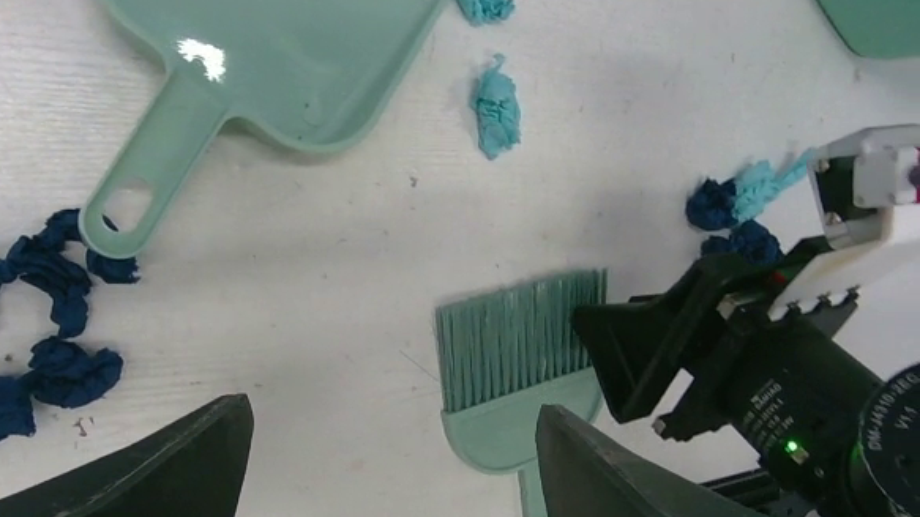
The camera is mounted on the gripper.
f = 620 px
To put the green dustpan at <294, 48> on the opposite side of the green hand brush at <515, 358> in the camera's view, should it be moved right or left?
Right

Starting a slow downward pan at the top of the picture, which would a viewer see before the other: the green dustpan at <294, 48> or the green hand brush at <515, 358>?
The green dustpan

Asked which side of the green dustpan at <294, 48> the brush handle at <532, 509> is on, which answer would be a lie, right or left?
Left

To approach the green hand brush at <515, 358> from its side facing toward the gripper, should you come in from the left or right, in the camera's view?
Left

